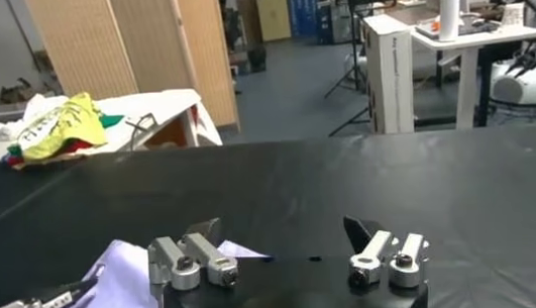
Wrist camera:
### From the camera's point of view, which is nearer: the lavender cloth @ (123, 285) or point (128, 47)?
lavender cloth @ (123, 285)

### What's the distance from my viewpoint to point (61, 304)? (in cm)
31.9

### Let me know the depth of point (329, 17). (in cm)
609.1

